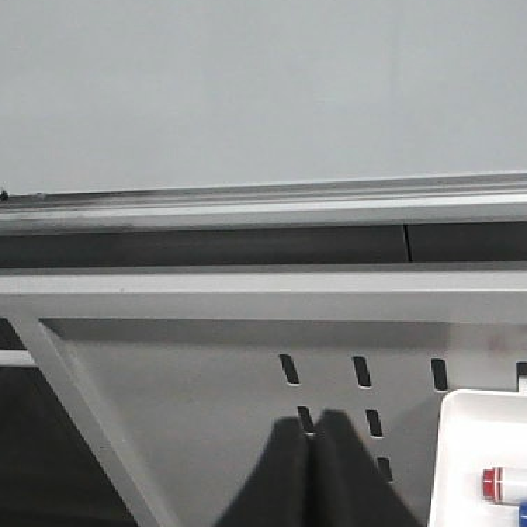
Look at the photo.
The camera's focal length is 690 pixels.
> Is the marker at pixel (505, 484) neither left of the centre nor in the exact middle of the photo?
yes
> Which side of the marker at pixel (505, 484) do I nudge, left or right, so it ends up farther from the middle of the image?
left
